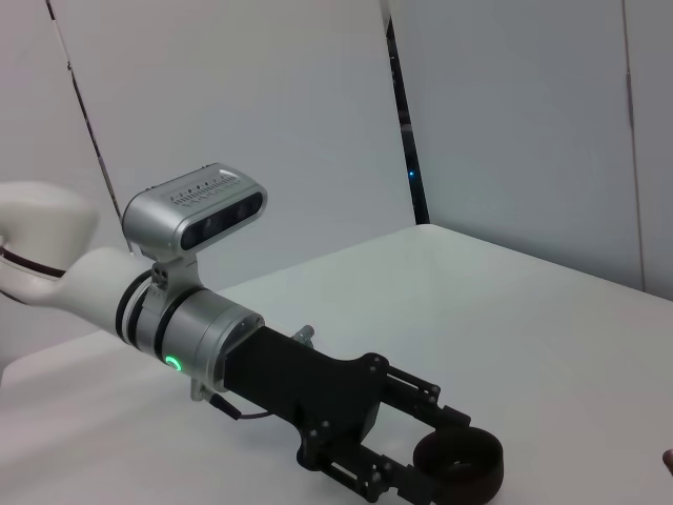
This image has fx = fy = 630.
Question: Which is farther out, the teacup near (460, 465) or point (462, 315)?
Answer: point (462, 315)

Question: How much further from the lens than point (160, 403) is point (288, 200) (inches)?
Answer: 11.1

Question: Along the viewing direction, how far away is point (280, 51) (inches)?
Answer: 32.6

Question: I'd like the distance from the camera to point (395, 83). [inches]
Answer: 36.2

Question: distance camera point (449, 224)
[inches]
Answer: 37.3

Question: Measure how far point (207, 73) and point (280, 51) are from each other. [inches]
Answer: 3.9

Question: What's the depth to point (207, 73) (inches)?
Answer: 31.3

